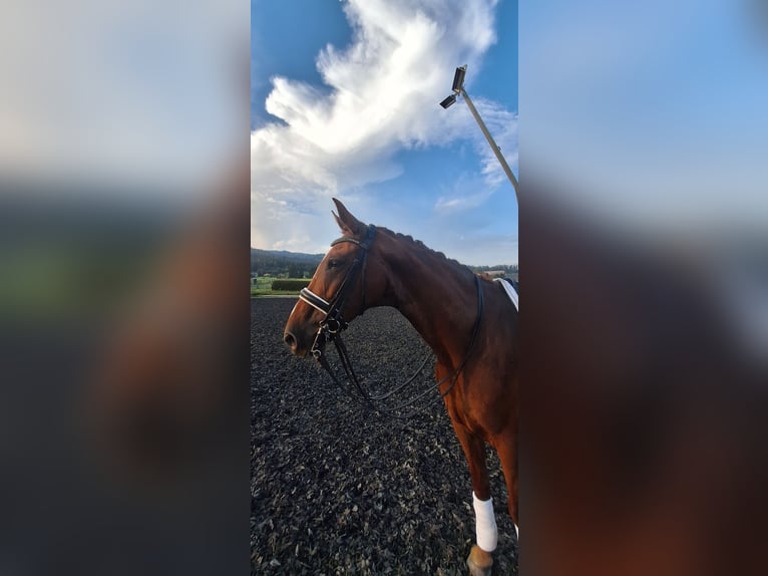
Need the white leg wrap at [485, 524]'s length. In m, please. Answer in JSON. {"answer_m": 0.25}
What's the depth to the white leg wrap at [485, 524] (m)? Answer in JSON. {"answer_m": 1.40}
